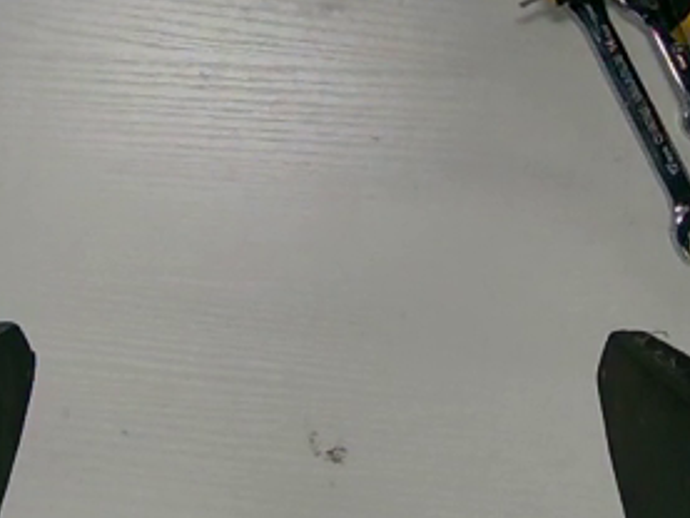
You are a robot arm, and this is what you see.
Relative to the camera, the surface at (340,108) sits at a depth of 40.2 centimetres.
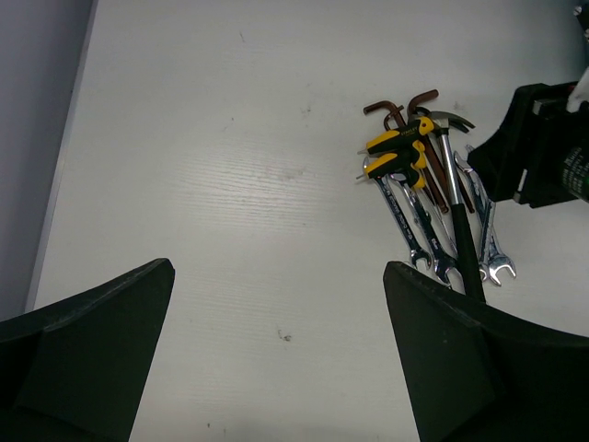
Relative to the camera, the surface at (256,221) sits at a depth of 41.7 centimetres.
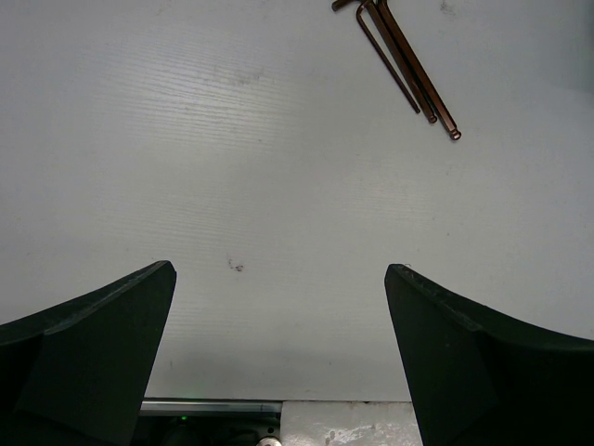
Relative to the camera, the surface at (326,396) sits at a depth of 38.5 centimetres.
